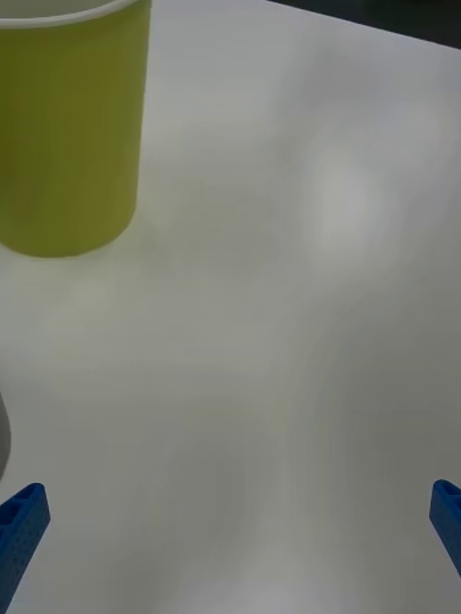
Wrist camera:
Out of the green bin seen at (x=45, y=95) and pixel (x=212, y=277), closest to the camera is the green bin seen at (x=45, y=95).
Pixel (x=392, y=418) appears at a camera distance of 45.0 centimeters.
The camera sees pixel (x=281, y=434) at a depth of 42.7 centimeters.
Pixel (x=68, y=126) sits 39.2 centimeters from the camera.
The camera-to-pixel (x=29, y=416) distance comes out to 41.2 centimeters.
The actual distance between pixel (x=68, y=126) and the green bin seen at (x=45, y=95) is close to 3.1 centimeters.
